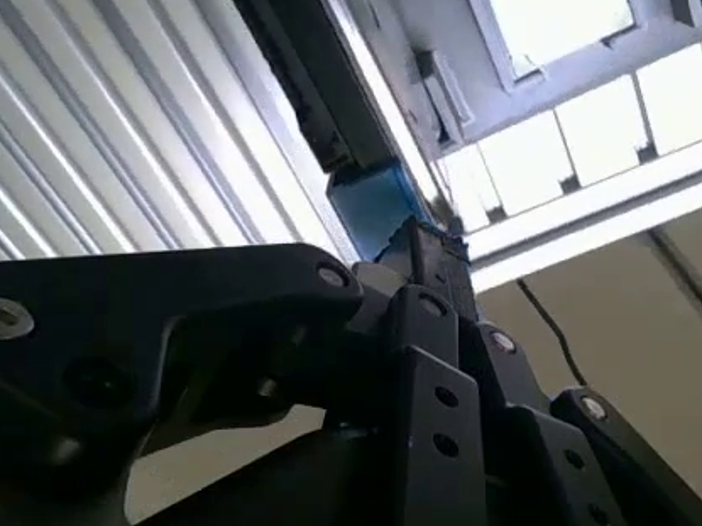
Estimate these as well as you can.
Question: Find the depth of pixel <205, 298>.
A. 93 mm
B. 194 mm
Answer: A

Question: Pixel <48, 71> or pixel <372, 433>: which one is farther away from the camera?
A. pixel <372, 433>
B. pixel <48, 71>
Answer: B

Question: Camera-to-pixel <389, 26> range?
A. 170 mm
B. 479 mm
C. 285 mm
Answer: C

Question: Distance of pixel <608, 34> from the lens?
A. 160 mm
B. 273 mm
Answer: B

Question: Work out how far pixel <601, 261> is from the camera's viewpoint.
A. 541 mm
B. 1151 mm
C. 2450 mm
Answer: B

